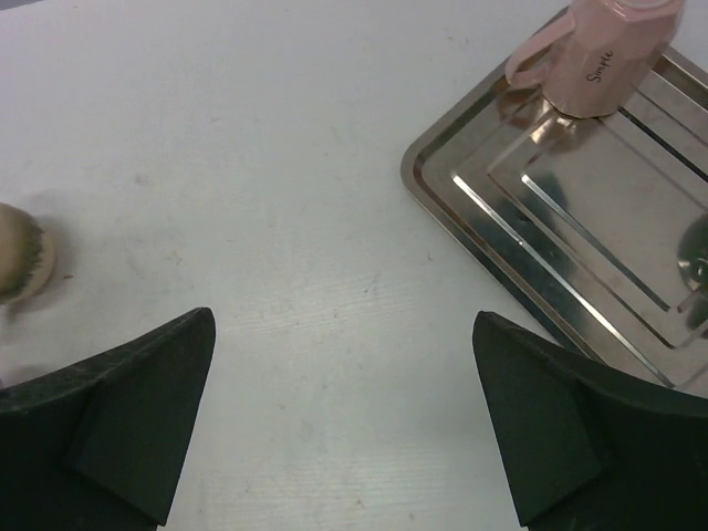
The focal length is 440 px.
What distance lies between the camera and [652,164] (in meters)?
0.384

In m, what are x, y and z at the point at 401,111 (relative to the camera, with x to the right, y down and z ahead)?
(0.049, -0.152, 0.432)

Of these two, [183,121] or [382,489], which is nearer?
[382,489]

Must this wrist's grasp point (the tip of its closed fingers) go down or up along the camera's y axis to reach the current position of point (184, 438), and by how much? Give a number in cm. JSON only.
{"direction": "down", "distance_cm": 3.1}

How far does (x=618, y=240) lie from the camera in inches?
14.87

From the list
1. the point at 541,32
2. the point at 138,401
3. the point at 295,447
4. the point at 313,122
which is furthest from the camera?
the point at 313,122

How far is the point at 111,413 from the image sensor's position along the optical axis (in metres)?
0.084

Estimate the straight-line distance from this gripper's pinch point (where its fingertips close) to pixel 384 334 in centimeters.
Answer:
25.3

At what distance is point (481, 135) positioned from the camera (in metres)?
0.413

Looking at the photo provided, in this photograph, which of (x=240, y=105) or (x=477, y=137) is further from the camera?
(x=240, y=105)

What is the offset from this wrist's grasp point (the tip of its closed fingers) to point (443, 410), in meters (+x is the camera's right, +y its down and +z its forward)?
(0.082, 0.109, 0.227)

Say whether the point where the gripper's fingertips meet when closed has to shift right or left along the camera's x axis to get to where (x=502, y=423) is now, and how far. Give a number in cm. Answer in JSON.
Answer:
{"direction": "right", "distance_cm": 4.5}

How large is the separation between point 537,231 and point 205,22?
42.4cm

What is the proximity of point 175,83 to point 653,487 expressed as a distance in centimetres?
53.5

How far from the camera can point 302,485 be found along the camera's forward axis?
0.384 metres

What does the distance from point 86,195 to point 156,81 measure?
14.9 centimetres

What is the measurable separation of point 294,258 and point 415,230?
4.66 inches

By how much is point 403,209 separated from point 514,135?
12.6 centimetres

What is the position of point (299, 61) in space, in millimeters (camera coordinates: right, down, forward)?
(-56, -215, 460)

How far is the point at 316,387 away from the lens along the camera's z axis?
1.304 feet

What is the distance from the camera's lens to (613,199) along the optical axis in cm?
38.4

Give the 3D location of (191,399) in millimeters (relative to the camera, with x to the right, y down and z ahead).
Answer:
(-47, 40, 128)

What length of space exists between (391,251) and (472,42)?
0.228m

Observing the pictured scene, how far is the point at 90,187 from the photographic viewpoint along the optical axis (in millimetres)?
474

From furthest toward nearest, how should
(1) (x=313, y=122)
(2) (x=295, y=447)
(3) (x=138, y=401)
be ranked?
(1) (x=313, y=122)
(2) (x=295, y=447)
(3) (x=138, y=401)

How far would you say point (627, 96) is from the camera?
39.3cm

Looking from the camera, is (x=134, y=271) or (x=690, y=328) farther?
(x=134, y=271)
